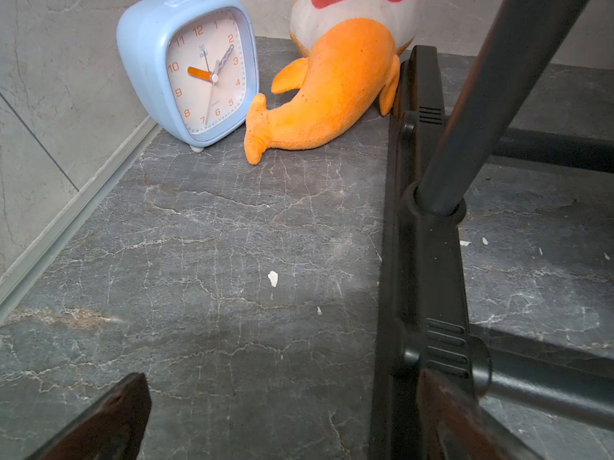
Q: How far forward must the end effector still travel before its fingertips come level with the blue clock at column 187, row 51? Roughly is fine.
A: 16 cm
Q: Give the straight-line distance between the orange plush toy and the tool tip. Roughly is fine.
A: 24 cm
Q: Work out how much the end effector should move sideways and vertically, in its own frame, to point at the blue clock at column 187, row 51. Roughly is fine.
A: left 7 cm, up 11 cm
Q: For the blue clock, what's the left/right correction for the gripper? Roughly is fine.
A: left 7 cm
